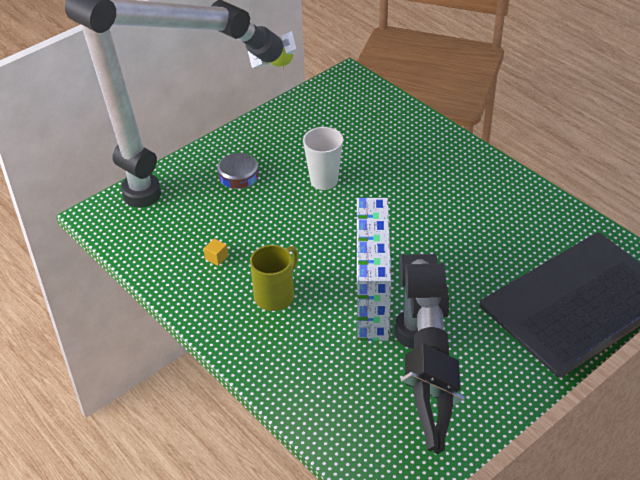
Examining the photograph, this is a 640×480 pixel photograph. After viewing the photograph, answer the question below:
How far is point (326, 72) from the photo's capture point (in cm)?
240.7

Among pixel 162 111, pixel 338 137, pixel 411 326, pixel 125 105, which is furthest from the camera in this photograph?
pixel 162 111

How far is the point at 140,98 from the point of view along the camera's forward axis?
91.42 inches

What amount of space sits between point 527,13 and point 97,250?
2.75 m

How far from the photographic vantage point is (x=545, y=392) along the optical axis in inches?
68.09

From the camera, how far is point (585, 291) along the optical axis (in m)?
1.88

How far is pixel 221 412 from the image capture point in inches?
110.98

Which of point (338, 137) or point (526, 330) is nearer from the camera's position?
point (526, 330)

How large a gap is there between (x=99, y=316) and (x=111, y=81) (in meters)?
0.93

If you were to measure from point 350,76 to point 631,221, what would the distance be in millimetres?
1369

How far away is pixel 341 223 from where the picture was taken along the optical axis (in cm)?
203.8

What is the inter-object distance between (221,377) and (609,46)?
281.0 cm

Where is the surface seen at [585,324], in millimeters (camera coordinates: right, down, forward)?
(479, 153, 1819)

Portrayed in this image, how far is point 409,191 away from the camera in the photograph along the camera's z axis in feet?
6.89

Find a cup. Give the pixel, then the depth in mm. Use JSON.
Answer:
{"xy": [323, 156], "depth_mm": 2032}

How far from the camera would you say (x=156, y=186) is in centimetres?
208.0

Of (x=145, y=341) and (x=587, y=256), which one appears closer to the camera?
(x=587, y=256)

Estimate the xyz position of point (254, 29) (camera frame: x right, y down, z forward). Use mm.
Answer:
(-138, -443, 2122)

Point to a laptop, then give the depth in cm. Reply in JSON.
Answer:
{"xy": [571, 304], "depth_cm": 185.2}
